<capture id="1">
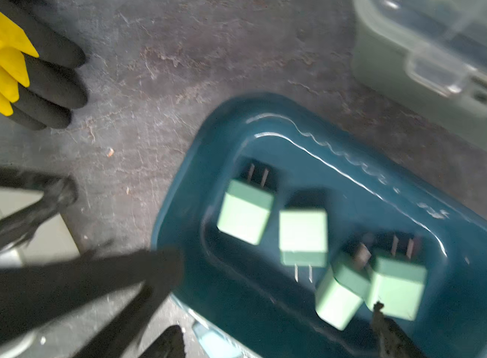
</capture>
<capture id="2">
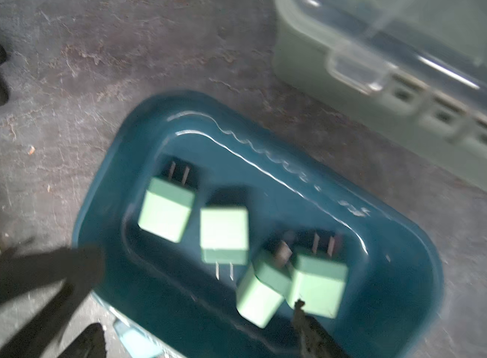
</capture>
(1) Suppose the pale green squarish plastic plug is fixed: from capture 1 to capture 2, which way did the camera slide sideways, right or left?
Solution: right
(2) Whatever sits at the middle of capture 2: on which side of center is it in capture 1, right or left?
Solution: right
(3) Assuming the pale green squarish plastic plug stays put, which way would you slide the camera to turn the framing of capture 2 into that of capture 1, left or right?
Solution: left
